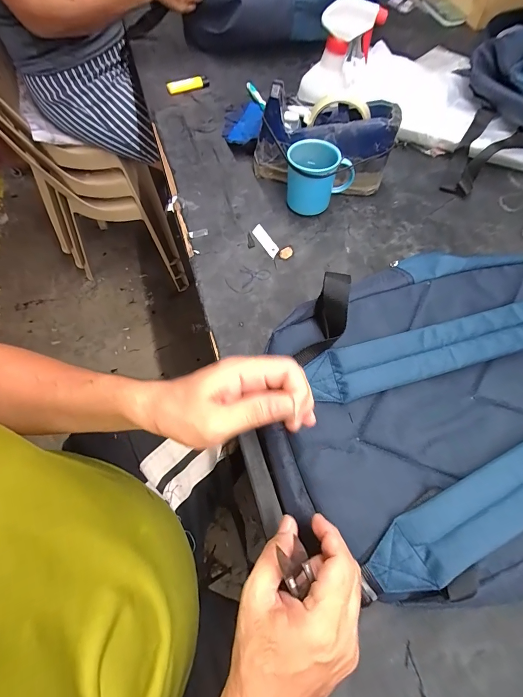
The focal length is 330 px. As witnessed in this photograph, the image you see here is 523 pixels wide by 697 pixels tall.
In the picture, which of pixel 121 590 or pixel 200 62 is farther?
pixel 200 62

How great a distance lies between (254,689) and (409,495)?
0.203 meters

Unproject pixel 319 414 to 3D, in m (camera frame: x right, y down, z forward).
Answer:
(0.061, 0.070, 0.349)

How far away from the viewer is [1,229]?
1571 millimetres

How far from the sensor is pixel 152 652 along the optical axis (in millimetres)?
270

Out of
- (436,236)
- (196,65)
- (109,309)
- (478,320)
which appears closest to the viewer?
(478,320)

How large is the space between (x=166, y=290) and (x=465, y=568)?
141.3 centimetres

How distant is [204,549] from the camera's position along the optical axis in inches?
18.90

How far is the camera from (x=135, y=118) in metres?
0.774

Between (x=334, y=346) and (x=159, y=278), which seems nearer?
(x=334, y=346)

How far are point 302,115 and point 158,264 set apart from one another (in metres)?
1.066

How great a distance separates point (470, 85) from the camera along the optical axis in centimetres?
63.6

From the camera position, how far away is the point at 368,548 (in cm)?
31.1

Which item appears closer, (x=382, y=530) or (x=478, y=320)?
(x=382, y=530)

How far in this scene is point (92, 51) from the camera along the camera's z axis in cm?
71.2

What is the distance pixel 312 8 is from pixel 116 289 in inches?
45.40

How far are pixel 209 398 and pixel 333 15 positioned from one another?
53.4 centimetres

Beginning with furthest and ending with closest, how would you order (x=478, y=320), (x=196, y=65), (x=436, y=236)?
(x=196, y=65)
(x=436, y=236)
(x=478, y=320)

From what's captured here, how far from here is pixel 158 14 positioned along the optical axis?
0.664 meters

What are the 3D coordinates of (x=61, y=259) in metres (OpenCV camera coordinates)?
(-0.887, -0.396, 1.455)

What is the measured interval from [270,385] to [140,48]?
33.20 inches

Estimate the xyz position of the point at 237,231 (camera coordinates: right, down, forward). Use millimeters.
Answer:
(-37, -181, 510)

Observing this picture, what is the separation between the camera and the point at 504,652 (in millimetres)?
310
